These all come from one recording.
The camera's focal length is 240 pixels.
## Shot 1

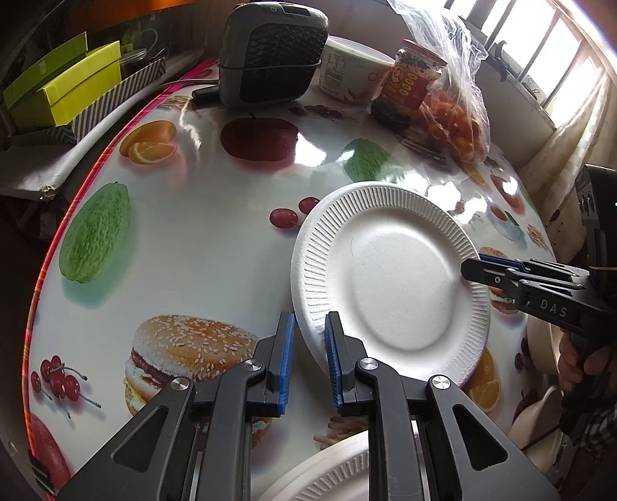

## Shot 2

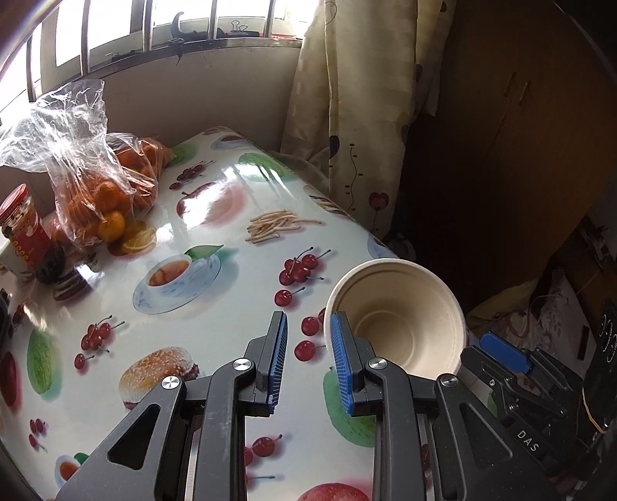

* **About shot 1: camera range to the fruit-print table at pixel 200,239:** 15 centimeters
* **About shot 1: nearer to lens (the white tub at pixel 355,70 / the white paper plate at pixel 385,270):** the white paper plate
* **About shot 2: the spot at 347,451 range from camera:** 15 centimeters
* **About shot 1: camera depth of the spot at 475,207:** 25 centimeters
